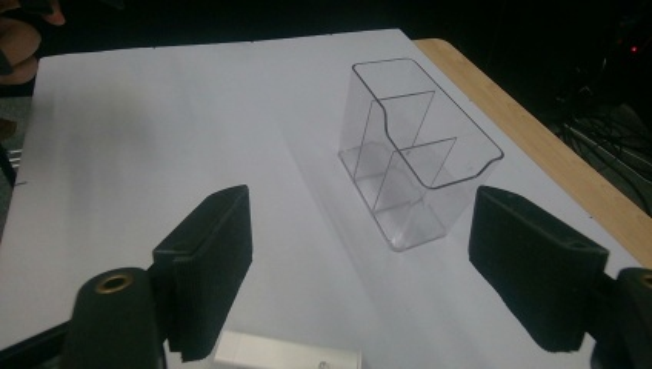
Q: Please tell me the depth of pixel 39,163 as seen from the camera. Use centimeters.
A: I'd say 30.0 centimeters.
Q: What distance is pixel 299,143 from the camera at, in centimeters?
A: About 36.0 centimeters.
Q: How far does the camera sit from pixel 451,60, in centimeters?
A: About 56.1 centimeters from the camera.
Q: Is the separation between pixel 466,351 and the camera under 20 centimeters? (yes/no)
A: No.
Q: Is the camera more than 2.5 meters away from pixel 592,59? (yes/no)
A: No.
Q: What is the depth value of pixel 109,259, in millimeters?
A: Pixel 109,259 sits about 252 millimeters away.
